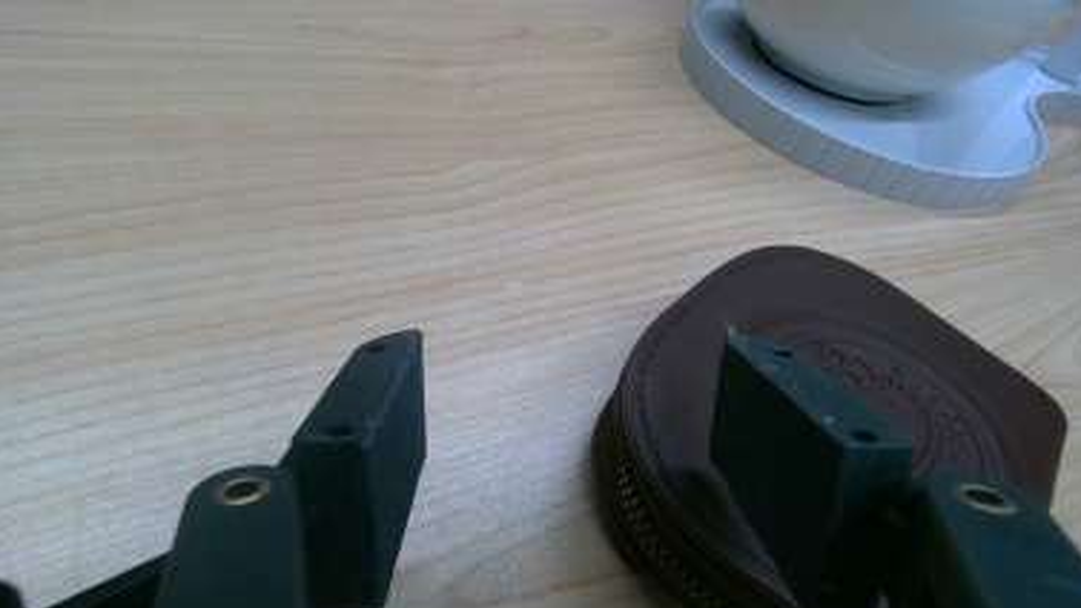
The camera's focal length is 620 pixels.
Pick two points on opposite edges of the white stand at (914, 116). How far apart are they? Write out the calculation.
Real size: about 16.4 cm
Endpoints: (692, 82), (1044, 137)
Apparent size = sqrt((1044 - 692)^2 + (137 - 82)^2) = 356 px
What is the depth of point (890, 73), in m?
0.24
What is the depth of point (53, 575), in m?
0.11
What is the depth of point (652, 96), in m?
0.26
